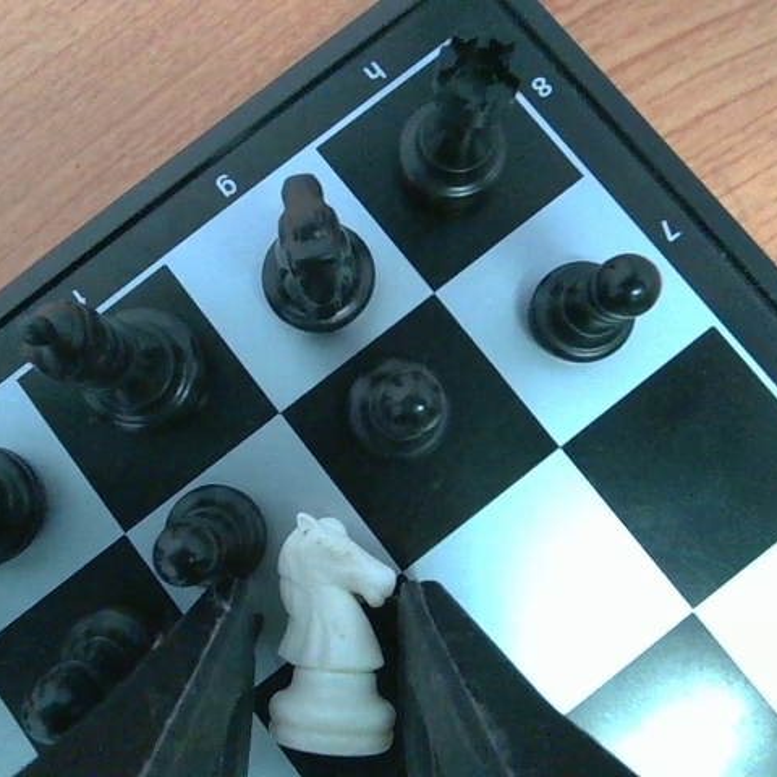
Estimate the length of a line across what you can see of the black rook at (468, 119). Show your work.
Physical size ≈ 2.6 cm
Edges: (426, 196), (510, 43)
Size in the image = √((510 − 426)² + (196 − 43)²) = 175 px
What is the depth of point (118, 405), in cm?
9.4
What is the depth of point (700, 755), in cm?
9.4
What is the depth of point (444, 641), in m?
0.071
